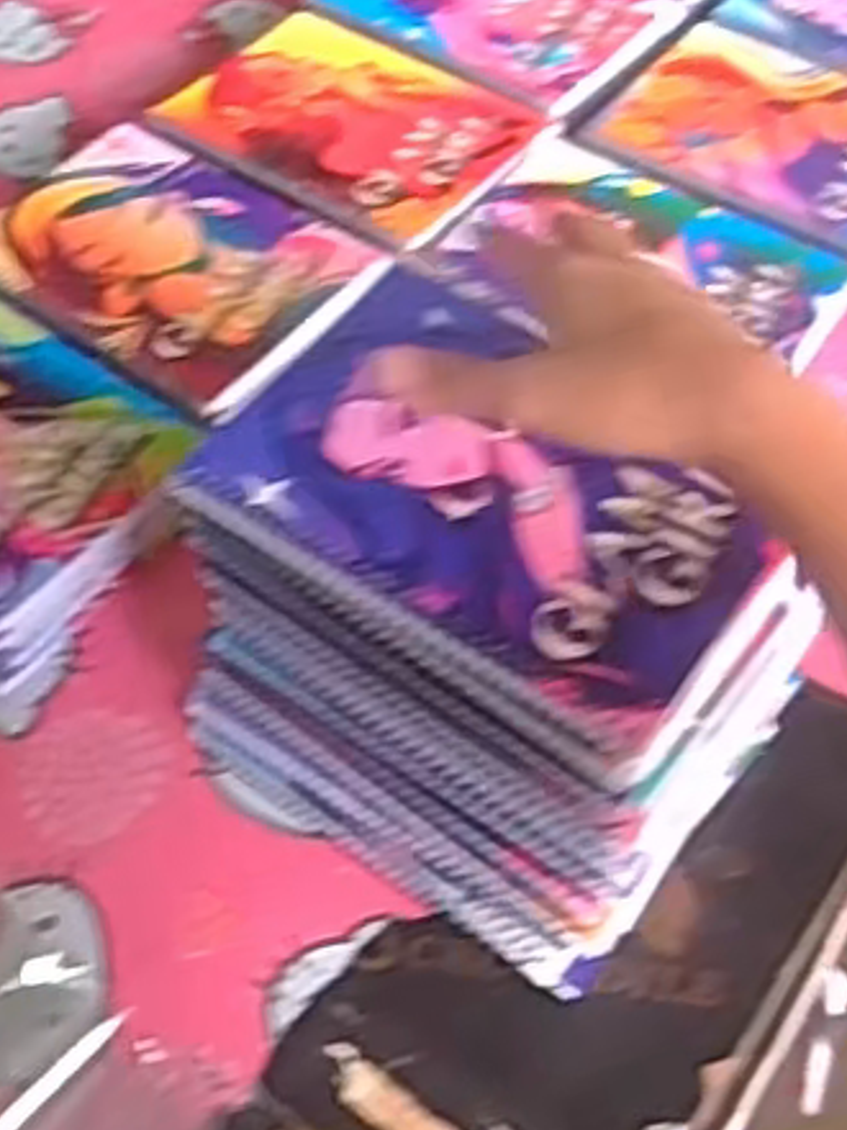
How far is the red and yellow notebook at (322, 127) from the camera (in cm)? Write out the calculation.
Opposite edges: (149, 112), (541, 127)
Physical size ~ 23.4 cm
Size in the image = sqrt((541 - 149)**2 + (127 - 112)**2) = 392 px
Focal length ~ 1550 px
Distance = focal length * physical size / size in the image = 1550 * 23.4 / 392 = 92.5 cm
